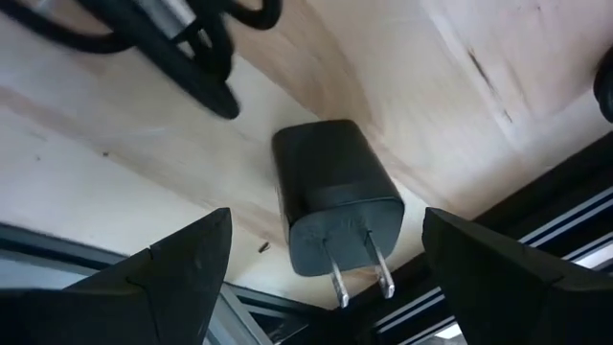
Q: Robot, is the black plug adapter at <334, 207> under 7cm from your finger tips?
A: Yes.
